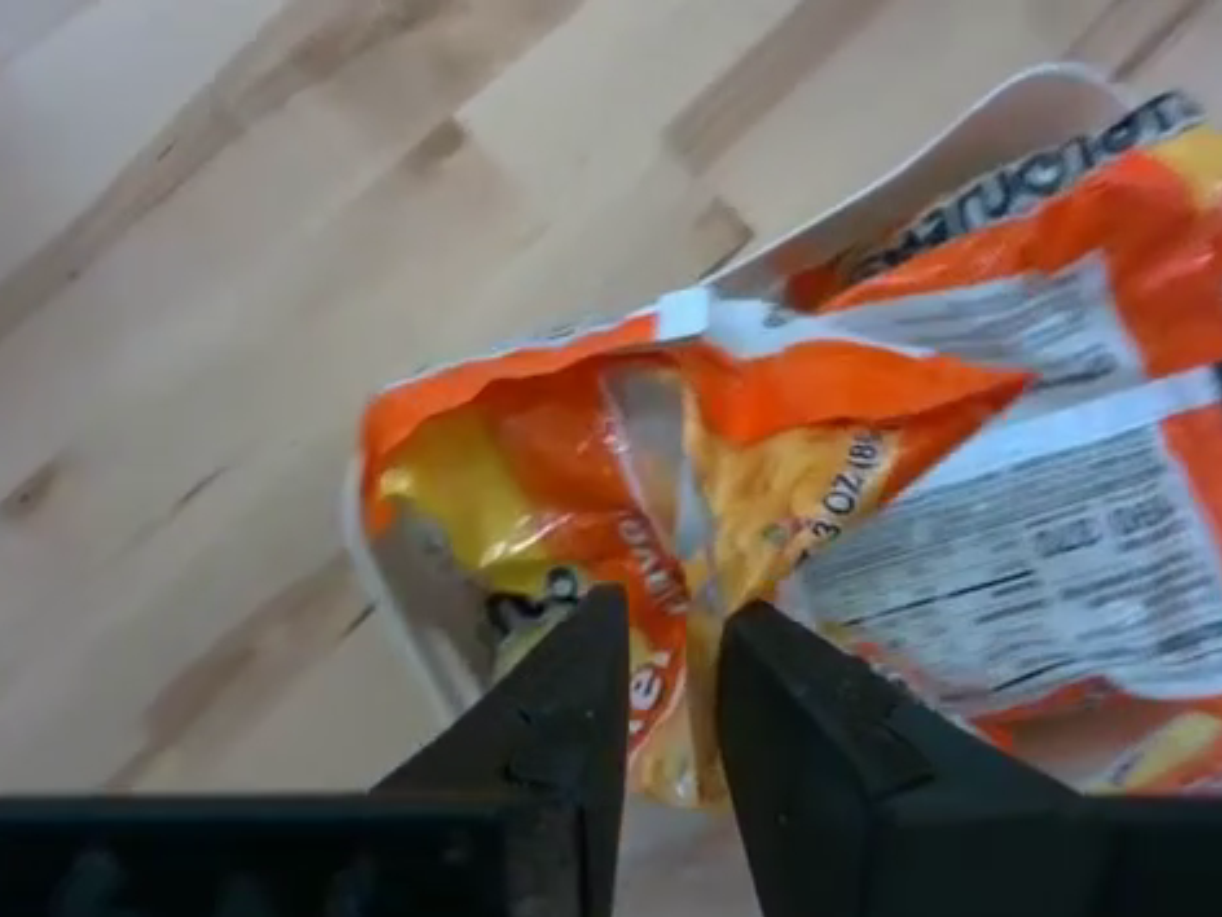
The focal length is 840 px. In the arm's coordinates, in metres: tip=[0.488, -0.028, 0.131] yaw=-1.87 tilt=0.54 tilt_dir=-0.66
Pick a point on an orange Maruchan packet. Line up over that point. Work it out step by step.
Orange Maruchan packet: pixel (614, 493)
Going straight down, the gripper lands at: (654, 619)
Offset right in the image ~ -0.006 m
Offset up in the image ~ 0.018 m
Image right, in the arm's axes = (cos(yaw), sin(yaw)) = (cos(-1.87), sin(-1.87)) = (-0.295, -0.956)
Image up, in the arm's axes = (-sin(yaw), cos(yaw)) = (0.956, -0.295)
Move = offset right * image right + offset up * image up = -0.006 * (-0.295, -0.956) + 0.018 * (0.956, -0.295) = (0.019, 0.000) m
New position = tip + move = (0.488, -0.028) + (0.019, 0.000) = (0.507, -0.028) m
Length of the move = sqrt(0.019**2 + 0.000**2) = 0.019 m
Already lined up (within 0.02 m)? 0.019 < 0.02, so yes
